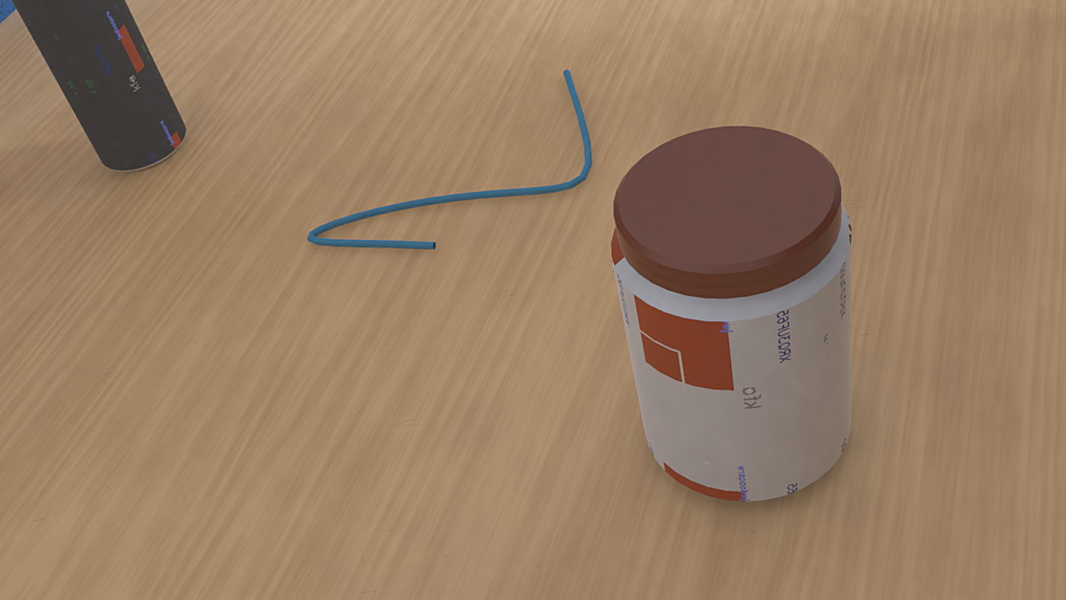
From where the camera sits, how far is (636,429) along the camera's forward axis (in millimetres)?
483

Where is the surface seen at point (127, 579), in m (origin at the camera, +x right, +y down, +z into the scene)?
(-0.165, 0.114, 0.477)

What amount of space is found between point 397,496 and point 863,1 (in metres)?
0.40

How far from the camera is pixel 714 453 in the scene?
42.5 cm

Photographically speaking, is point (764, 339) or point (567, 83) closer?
point (764, 339)

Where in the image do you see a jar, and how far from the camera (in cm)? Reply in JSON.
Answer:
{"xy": [738, 309], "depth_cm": 37.3}

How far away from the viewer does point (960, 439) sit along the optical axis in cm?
45.0

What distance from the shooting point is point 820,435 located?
0.43 metres

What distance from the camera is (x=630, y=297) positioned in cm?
39.5

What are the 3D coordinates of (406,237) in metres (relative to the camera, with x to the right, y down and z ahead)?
(-0.064, -0.032, 0.599)

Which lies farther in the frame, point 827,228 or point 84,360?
point 84,360

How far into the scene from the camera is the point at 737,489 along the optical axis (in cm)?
43.6

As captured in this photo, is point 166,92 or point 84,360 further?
point 166,92

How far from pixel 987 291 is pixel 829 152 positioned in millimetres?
119

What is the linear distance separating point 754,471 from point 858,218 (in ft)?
0.56

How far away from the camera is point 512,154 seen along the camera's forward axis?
0.63 meters

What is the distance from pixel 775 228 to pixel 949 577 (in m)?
0.14

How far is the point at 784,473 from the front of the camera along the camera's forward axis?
0.43m
